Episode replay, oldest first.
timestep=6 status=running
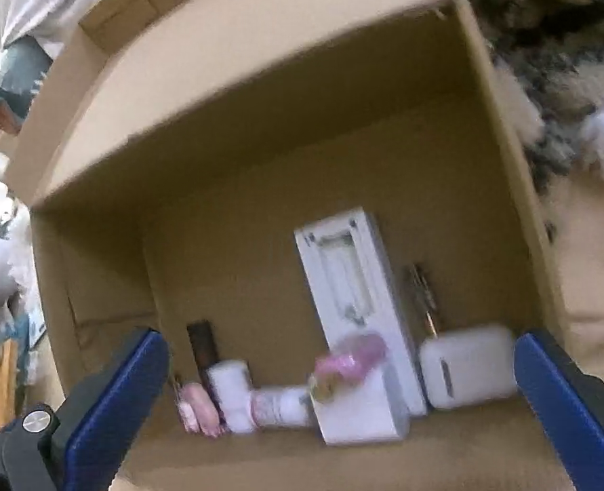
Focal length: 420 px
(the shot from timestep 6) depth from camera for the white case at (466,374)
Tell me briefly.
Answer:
Roughly 8.0 inches.
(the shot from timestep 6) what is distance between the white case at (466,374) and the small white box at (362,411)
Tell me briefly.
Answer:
Estimated: 2.3 inches.
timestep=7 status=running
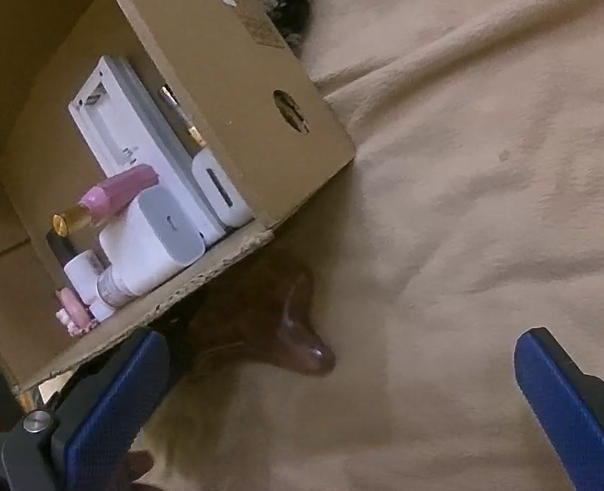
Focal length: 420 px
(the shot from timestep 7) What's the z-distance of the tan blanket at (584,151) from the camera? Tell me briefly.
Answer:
Approximately 4.9 inches.
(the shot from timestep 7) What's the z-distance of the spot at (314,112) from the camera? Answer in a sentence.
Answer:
Its depth is about 6.5 inches.
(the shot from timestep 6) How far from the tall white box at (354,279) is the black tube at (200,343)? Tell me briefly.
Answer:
About 5.2 inches.
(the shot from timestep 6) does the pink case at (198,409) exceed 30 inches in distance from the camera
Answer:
No.
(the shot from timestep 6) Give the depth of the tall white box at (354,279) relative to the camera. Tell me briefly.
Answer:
Roughly 9.1 inches from the viewpoint.
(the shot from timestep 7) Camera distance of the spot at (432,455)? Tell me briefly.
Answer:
Estimated at 6.0 inches.
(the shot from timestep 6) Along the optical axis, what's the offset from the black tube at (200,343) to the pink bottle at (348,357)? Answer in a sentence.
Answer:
That's about -4.1 inches.
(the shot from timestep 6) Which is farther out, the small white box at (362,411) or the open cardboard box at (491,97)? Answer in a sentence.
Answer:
That's the small white box.
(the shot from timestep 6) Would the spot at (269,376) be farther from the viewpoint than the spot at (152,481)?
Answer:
Yes.
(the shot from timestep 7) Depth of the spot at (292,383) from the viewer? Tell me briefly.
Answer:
Roughly 7.6 inches from the viewpoint.
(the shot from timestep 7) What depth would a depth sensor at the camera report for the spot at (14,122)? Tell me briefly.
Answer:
Roughly 10.6 inches.
